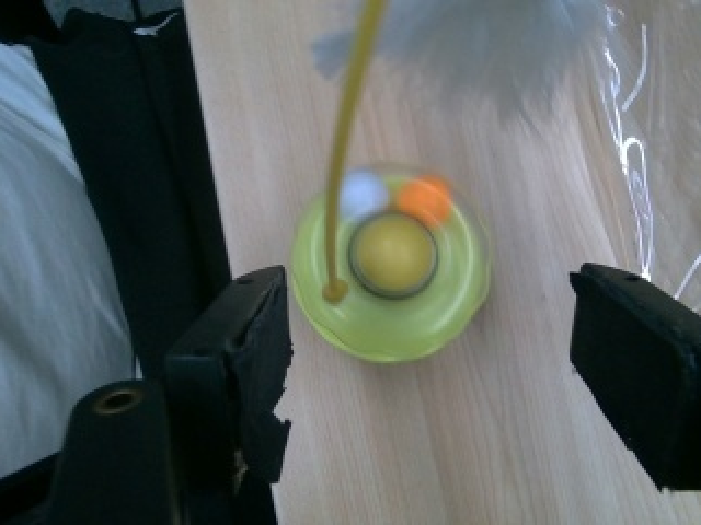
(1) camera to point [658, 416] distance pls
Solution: 70 millimetres.
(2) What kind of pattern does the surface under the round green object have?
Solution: It has a light wood-grain pattern.
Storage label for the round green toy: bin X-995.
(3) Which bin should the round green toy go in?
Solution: The round green toy should go in bin X-995.
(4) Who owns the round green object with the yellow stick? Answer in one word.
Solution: Unknown
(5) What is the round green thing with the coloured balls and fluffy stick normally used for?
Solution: It looks like a toy normally used for keeping a cat entertained.
